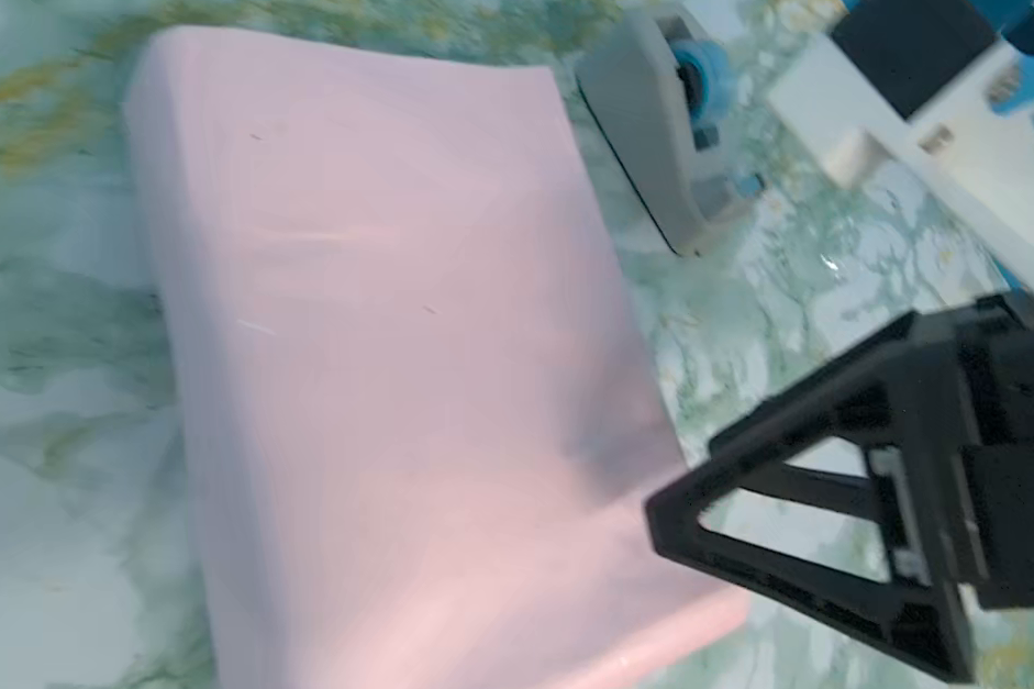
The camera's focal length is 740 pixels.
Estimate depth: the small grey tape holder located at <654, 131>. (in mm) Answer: Its depth is about 380 millimeters.
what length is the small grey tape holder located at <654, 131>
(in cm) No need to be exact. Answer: I'd guess 11 centimeters.
